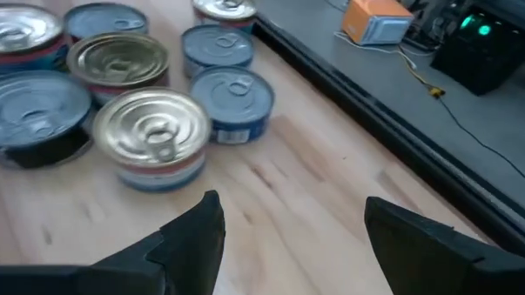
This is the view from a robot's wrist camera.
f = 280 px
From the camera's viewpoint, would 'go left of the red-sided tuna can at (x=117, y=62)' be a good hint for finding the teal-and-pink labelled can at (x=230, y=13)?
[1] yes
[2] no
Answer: [2]
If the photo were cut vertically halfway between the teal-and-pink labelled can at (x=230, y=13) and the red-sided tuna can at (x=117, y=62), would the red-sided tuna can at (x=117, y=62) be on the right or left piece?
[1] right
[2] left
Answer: [2]
